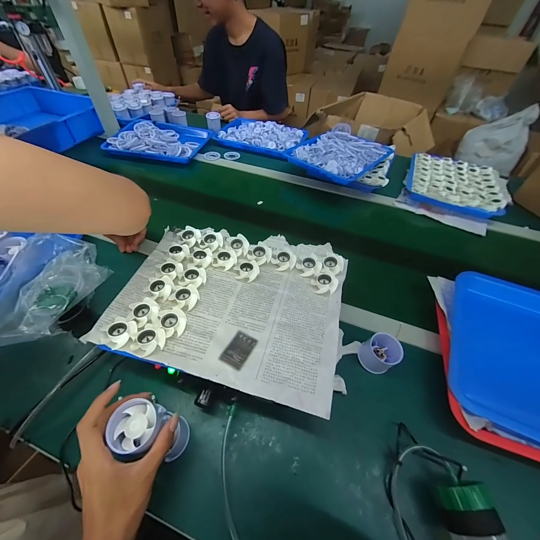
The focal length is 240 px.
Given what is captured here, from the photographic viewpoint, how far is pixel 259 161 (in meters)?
0.87

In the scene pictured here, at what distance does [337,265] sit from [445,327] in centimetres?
21.9

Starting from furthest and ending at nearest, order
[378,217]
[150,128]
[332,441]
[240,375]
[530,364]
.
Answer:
[150,128], [378,217], [530,364], [332,441], [240,375]

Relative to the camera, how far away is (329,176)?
0.72m

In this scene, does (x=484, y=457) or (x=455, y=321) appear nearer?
(x=484, y=457)

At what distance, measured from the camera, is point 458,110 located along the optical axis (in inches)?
76.92

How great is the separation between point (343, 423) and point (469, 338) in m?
0.47

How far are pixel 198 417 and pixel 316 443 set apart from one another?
178 mm

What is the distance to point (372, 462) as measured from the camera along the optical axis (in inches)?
13.32

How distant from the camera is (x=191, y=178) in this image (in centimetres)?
92.4

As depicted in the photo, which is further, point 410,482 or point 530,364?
point 530,364

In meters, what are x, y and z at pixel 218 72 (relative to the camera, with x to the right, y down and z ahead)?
(-0.256, -0.984, 1.217)

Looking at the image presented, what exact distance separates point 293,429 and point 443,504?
18.7cm

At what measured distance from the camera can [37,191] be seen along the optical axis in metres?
0.22

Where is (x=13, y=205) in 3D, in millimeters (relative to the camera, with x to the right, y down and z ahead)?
(-218, -55, 207)

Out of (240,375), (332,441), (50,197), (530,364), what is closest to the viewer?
(50,197)

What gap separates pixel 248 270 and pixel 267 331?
0.11m

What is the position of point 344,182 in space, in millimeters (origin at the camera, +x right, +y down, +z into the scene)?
(214, -252, 698)

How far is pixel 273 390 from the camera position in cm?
30.3

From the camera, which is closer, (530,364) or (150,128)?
(530,364)

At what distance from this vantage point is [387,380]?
1.340 ft

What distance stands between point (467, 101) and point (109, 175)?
2685 mm

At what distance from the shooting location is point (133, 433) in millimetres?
273
